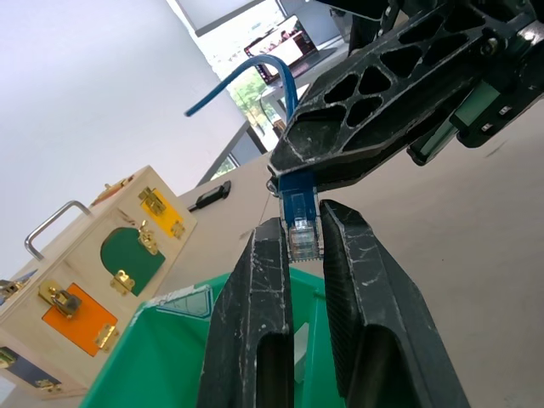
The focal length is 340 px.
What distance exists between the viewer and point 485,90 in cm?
9.4

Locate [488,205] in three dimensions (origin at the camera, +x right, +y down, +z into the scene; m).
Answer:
(0.166, 0.000, 0.254)

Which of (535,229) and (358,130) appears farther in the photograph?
(535,229)

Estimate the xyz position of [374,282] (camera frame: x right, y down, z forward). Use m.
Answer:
(0.020, 0.015, 0.064)

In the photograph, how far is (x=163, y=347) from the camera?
270 millimetres

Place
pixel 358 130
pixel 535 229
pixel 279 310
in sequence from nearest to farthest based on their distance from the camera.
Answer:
pixel 279 310
pixel 358 130
pixel 535 229

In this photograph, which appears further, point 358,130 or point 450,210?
point 450,210

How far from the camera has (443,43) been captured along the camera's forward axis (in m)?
0.090

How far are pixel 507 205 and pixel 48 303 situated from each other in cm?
43.1

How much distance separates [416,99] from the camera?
89 millimetres

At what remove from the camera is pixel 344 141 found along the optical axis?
86 millimetres

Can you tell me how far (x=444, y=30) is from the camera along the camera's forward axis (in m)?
0.090

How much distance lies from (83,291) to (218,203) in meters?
0.287

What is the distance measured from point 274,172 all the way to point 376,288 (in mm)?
42

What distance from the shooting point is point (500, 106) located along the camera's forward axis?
9.5 centimetres

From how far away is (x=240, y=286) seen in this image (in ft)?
0.222

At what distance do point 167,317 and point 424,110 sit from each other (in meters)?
0.262
